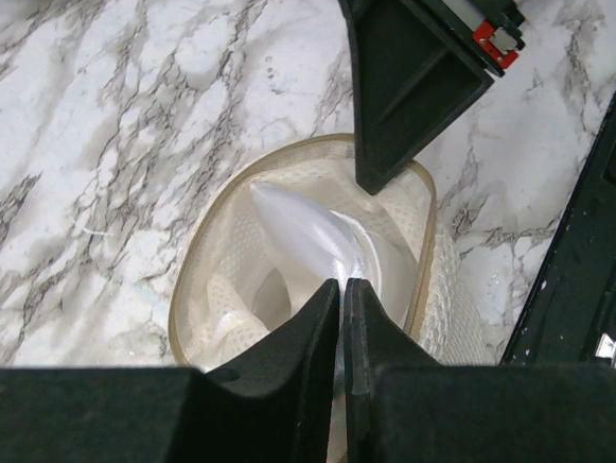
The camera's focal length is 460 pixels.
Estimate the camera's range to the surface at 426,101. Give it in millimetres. 201 mm.
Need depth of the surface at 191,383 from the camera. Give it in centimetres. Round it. 3 cm.
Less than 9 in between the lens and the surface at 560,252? No.
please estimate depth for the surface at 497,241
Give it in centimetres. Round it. 31 cm.
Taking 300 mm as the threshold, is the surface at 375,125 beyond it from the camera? No.
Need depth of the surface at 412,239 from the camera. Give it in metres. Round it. 0.21 m.
